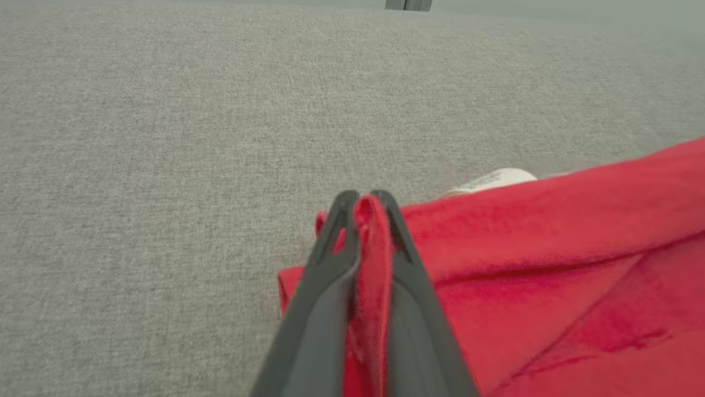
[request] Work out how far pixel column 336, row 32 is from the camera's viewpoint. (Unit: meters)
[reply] 0.273 m
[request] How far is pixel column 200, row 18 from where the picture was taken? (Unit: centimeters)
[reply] 27.0 cm
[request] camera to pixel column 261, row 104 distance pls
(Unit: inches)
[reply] 8.1 in
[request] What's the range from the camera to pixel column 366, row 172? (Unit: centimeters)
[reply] 18.2 cm
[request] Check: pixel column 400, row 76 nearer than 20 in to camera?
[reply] yes
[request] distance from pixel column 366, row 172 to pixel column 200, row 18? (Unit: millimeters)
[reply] 181 mm
